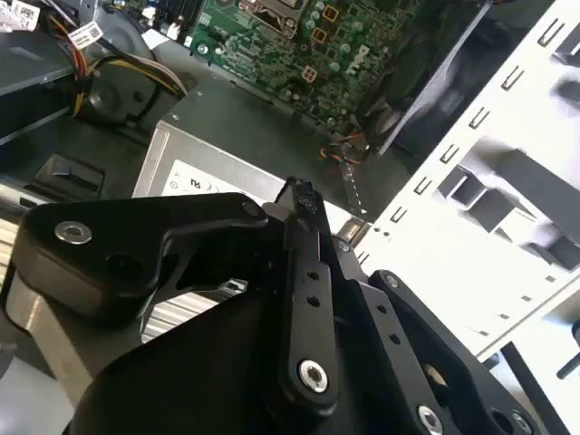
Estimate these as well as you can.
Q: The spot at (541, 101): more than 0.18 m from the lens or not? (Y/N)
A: Y.
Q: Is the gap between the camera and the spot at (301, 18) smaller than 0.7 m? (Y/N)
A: Y.
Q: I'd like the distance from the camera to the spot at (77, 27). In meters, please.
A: 0.29
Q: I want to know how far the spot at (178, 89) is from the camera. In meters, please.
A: 0.32
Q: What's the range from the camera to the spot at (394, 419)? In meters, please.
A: 0.06
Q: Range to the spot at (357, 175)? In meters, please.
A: 0.28
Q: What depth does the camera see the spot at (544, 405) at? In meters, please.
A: 1.37
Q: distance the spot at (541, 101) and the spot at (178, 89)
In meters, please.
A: 0.34
